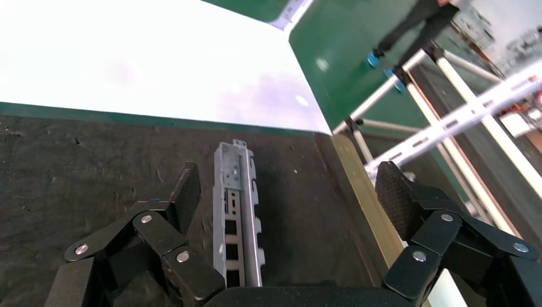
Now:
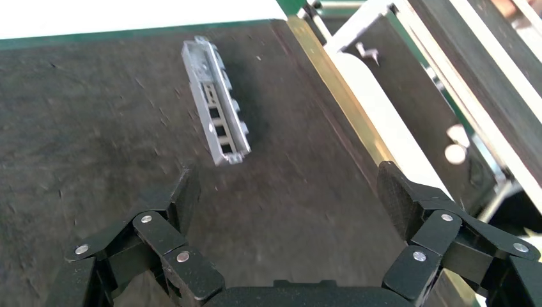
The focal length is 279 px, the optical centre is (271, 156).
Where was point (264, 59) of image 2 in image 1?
[301, 174]
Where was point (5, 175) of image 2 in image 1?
out of view
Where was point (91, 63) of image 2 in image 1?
[116, 146]
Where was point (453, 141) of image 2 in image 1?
hidden
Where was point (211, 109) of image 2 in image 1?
[228, 221]
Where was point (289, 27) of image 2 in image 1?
[333, 143]
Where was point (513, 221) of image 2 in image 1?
out of view
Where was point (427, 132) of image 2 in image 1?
hidden
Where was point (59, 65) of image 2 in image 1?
[83, 142]
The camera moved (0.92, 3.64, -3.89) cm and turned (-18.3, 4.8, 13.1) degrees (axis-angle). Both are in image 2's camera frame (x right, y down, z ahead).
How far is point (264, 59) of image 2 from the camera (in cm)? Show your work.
Match in image 1: (301, 174)
Lens distortion: small
With the camera's turn undone = (301, 174) rotated by (18.3, -4.8, -13.1) degrees = (271, 79)
Disparity in y = 79 - 59 = 20 px
Pixels from centre = 79 - 156 = -77 px
Depth = (focal length * move down - pixels from centre * move ahead) / disparity = (279 * 3.64 - (-77) * (-3.89)) / 20 = (1015.56 - 299.53) / 20 = 716.03 / 20 = 35.8 cm
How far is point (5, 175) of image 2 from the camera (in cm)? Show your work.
Match in image 1: out of view, so can't triangulate
Depth by eye ~ 18.8 cm
